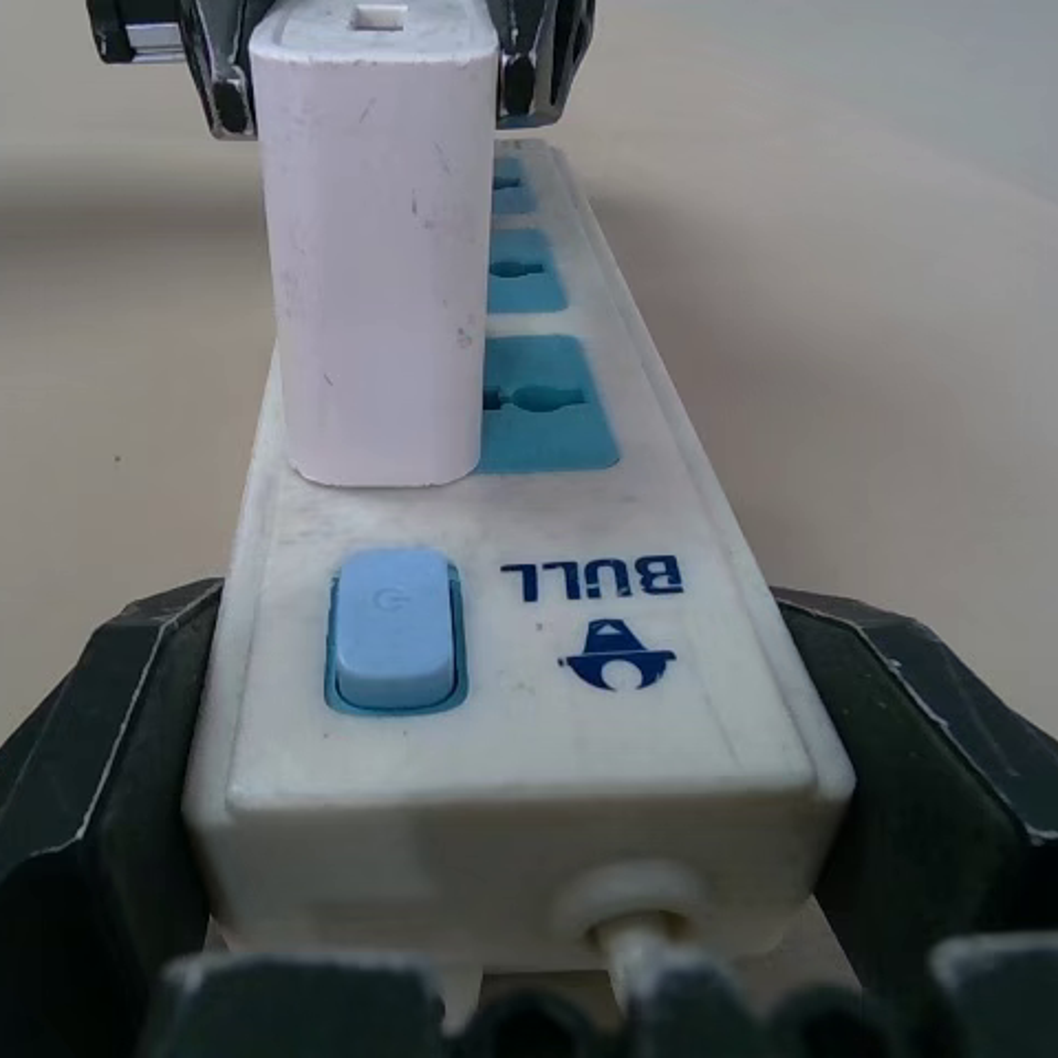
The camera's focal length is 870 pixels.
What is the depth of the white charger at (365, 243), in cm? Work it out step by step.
Actual size ≈ 2.0 cm
Endpoints: (270, 243), (488, 243)
Size in pixels = 488 − 270 = 218 px
Distance from the camera = focal length × actual size ÷ size in pixels = 870 × 2.0 ÷ 218 = 8.0 cm
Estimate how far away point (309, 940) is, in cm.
7.6
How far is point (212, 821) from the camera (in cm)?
6.7
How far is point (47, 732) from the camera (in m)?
0.064
